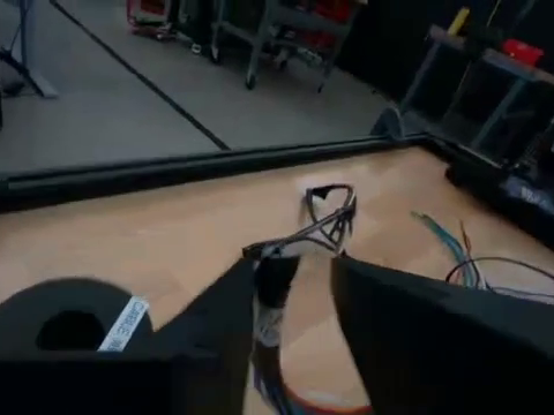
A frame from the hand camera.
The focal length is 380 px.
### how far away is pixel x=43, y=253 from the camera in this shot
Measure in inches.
8.6 in or so.

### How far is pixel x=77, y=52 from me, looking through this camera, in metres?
Approximately 2.725 m.

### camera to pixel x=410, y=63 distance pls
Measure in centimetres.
It's 444.3 cm away.

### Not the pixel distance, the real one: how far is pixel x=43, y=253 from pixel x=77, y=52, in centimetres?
The distance is about 308.2 cm.

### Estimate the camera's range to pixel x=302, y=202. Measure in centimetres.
38.2 cm or so.

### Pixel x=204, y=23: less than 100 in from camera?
No

